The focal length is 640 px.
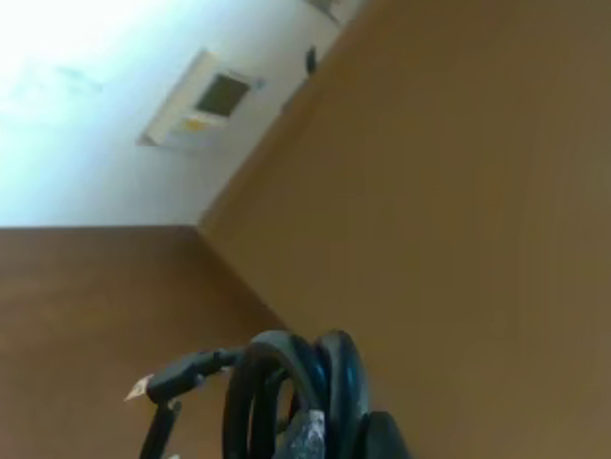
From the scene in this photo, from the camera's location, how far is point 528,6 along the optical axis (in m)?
0.797

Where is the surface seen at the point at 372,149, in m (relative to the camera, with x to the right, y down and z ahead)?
(0.095, -0.112, 0.893)

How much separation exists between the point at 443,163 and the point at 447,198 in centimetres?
4.8

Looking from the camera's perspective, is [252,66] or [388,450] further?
[252,66]

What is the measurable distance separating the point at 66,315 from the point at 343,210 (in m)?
0.406

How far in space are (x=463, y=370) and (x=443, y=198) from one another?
0.748 feet

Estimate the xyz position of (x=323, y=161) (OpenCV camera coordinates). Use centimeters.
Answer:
(2.7, -9.8, 92.5)

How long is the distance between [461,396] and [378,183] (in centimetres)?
30.7

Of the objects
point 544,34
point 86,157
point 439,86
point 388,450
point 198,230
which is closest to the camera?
point 388,450

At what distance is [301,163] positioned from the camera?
94.1cm

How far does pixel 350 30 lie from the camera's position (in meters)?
0.910

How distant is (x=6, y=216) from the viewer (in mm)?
683

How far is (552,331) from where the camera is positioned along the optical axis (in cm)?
78.3

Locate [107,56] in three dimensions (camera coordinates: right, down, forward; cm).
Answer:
(-18.5, -16.4, 62.0)

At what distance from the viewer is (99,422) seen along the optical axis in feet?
1.832

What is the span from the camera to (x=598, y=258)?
759 millimetres

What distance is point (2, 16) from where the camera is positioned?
51.4 cm

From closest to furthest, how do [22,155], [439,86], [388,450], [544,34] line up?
[388,450] < [22,155] < [544,34] < [439,86]

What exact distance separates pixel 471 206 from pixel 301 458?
78.7 cm

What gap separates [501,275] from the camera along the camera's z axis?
812 mm

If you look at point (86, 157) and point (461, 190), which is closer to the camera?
point (86, 157)

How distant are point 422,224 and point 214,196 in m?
0.320

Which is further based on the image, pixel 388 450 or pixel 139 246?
pixel 139 246
